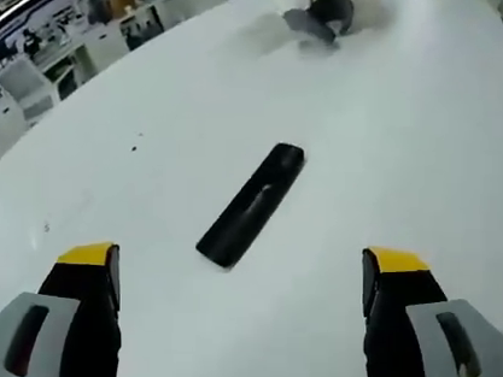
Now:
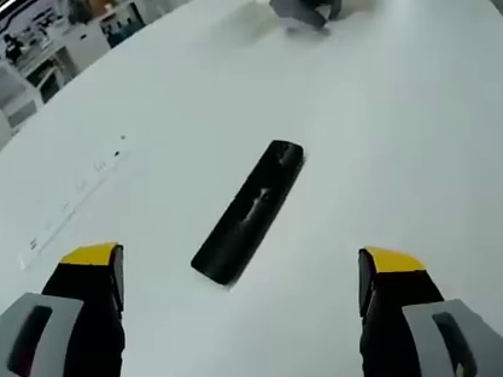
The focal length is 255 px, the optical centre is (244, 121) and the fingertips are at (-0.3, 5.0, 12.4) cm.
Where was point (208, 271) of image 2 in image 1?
[210, 254]
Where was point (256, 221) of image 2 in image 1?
[257, 212]
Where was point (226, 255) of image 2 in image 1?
[228, 241]
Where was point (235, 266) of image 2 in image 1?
[237, 250]
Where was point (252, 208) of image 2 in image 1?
[254, 201]
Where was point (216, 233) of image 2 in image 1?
[220, 221]
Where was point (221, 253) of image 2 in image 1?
[224, 239]
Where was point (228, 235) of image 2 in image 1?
[231, 223]
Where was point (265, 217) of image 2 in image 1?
[267, 209]
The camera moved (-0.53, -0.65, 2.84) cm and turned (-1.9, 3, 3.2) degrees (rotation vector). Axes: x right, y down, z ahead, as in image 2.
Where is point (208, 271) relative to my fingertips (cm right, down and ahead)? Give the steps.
In image 1: (210, 254)
Lens distortion: too large to triangulate
Estimated depth ≈ 18.1 cm
Right of the camera ≈ -3.0 cm
Down from the camera ≈ 12.2 cm
From the fingertips = (right, down, depth) − fingertips = (-3.0, 12.2, 18.1) − (-0.3, 5.0, 12.4) = (-2.7, 7.2, 5.7) cm
Between the fingers? no
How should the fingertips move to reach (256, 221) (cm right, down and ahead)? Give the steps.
In image 1: (257, 212)
Lens distortion: small
With the camera's turn undone = (257, 212) rotated by (1.9, -3, -3.2) degrees = (248, 202)
Parallax in y = 202 − 221 = -19 px
Pixels from centre = 202 − 121 = 81 px
Depth = (focal length × move down − pixels from centre × move ahead) / parallax = (255 × (-0.65) − 81 × 2.84) / (-19) = (-165.75 − 230.04) / (-19) = -395.79 / (-19) = 20.8 cm
Right of the camera ≈ 1.0 cm
Down from the camera ≈ 8.5 cm
From the fingertips = (right, down, depth) − fingertips = (1.0, 8.5, 20.8) − (-0.3, 5.0, 12.4) = (1.3, 3.5, 8.4) cm
Between the fingers? no
